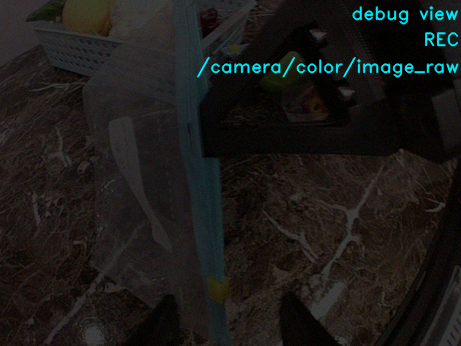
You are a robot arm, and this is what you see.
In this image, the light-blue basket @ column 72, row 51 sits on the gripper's left.
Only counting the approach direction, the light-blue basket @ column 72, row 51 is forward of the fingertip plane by 24.5 cm.
